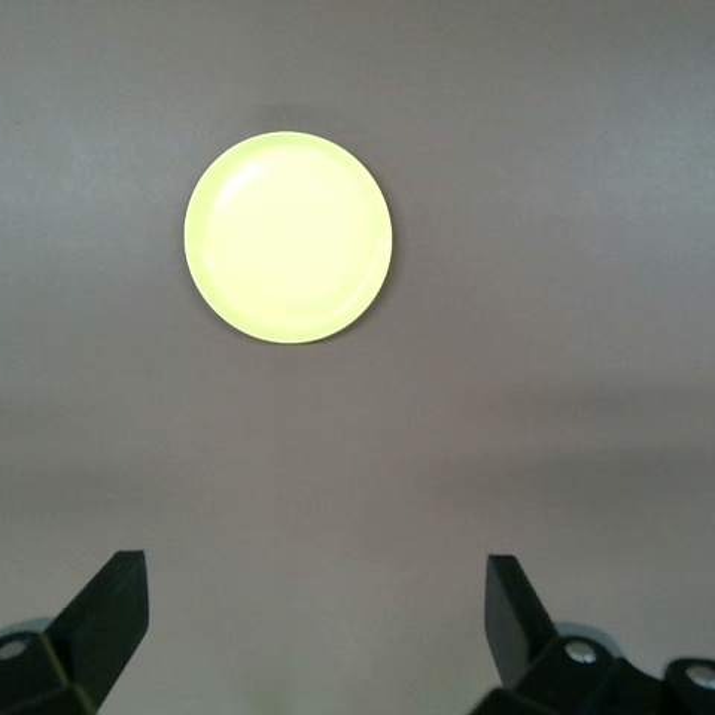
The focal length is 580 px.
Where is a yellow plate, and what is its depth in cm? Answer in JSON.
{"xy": [286, 216], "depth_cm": 51.7}
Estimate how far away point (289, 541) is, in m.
0.578
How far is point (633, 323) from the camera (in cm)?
53.8
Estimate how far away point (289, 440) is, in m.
0.560
